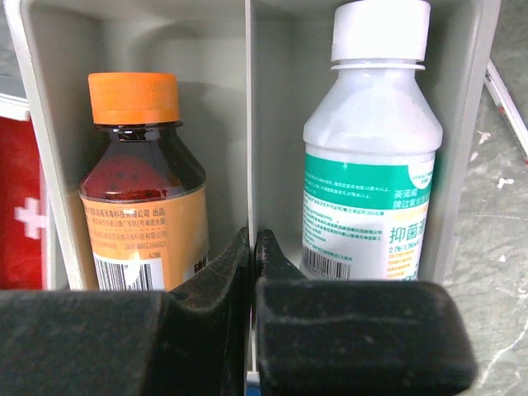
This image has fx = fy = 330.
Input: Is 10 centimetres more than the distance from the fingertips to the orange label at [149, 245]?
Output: yes
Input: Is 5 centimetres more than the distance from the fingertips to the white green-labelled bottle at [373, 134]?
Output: no
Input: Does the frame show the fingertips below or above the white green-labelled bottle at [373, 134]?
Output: below
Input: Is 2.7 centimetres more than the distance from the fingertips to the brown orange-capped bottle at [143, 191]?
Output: no
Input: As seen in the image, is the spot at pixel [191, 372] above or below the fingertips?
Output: below
